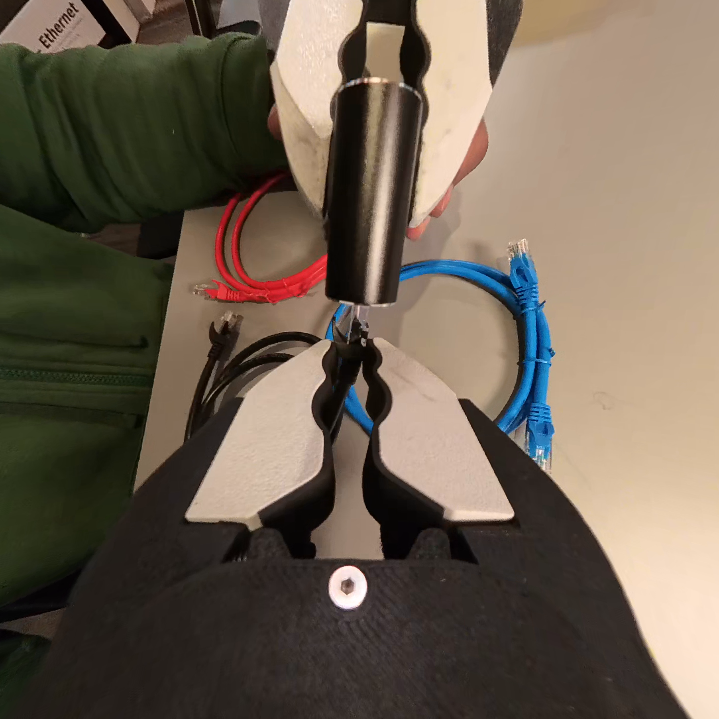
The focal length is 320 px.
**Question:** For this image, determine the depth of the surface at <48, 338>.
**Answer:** roughly 26.0 cm

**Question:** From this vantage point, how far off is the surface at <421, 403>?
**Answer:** roughly 9.3 cm

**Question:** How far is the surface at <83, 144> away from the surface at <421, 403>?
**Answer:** roughly 37.7 cm

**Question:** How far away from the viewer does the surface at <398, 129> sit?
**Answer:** roughly 8.2 cm

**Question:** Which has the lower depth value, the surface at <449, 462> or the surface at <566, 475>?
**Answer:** the surface at <449, 462>

